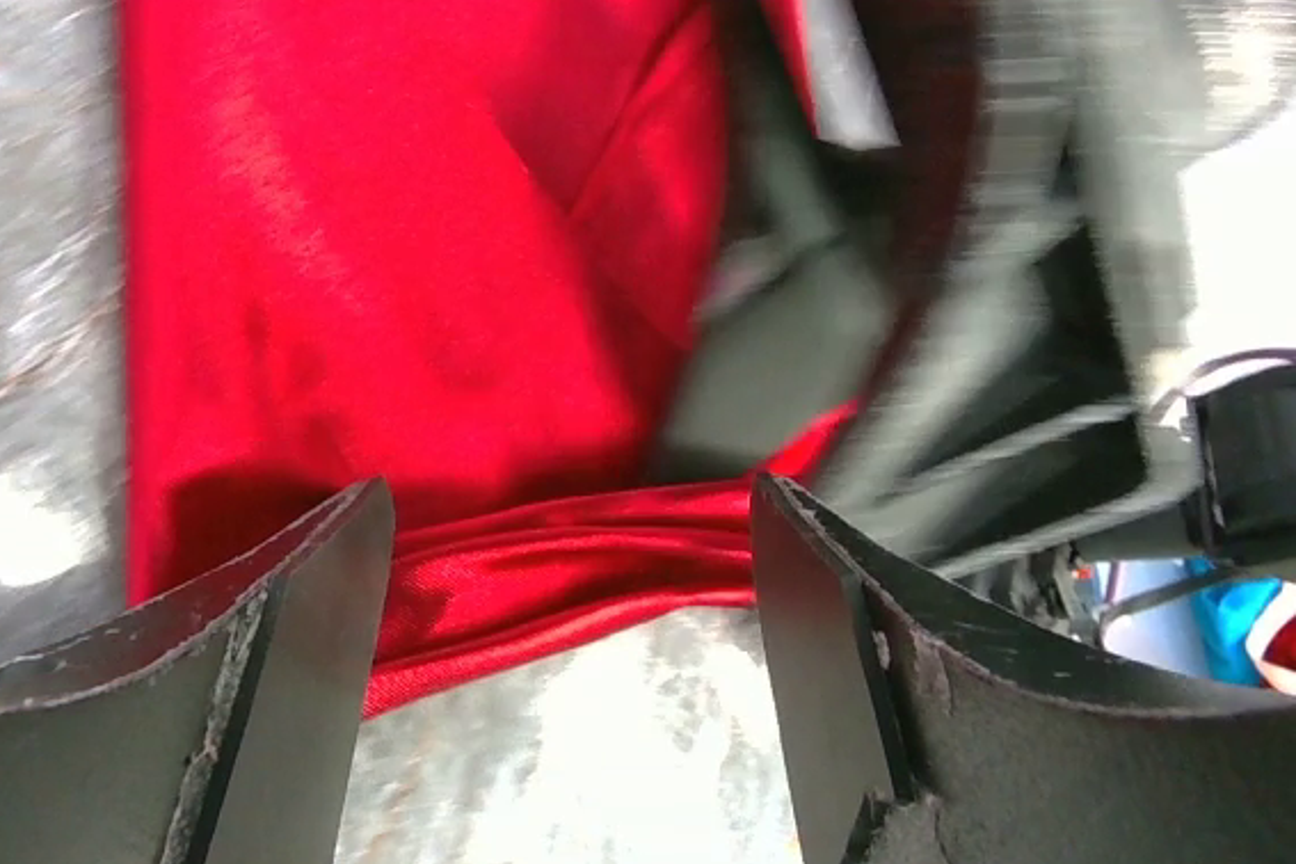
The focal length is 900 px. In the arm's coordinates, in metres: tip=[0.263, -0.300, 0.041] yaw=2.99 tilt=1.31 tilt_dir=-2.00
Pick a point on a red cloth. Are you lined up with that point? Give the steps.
Red cloth: at (419, 65)
Where the gripper would land if it went straight down: (468, 520)
Gap right in the image ≈ -0.017 m
Gap up in the image ≈ 0.091 m
Image right, in the arm's axes = (cos(yaw), sin(yaw)) = (cos(2.99), sin(2.99)) = (-0.989, 0.151)
Image up, in the arm's axes = (-sin(yaw), cos(yaw)) = (-0.151, -0.989)
Move = gap right * image right + gap up * image up = -0.017 * (-0.989, 0.151) + 0.091 * (-0.151, -0.989) = (0.003, -0.093) m
Target = tip + move = (0.263, -0.300) + (0.003, -0.093) = (0.266, -0.393) m
Length of the move = sqrt(0.003^2 + (-0.093)^2) = 0.093 m
Lined up (within 0.02 m)? 0.093 >= 0.02, so no
